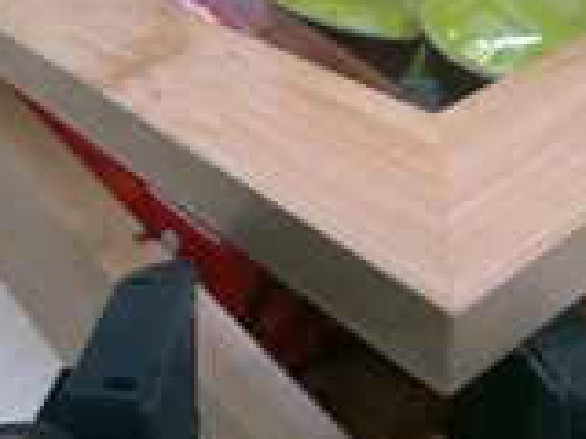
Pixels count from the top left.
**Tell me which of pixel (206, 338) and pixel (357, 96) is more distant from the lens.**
pixel (206, 338)

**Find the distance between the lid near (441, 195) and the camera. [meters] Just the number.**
0.086

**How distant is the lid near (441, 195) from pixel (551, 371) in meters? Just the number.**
0.021

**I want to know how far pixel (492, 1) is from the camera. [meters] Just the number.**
0.203

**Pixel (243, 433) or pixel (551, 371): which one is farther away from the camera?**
pixel (243, 433)

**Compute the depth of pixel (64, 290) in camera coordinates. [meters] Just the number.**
0.176

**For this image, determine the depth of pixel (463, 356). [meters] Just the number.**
0.078

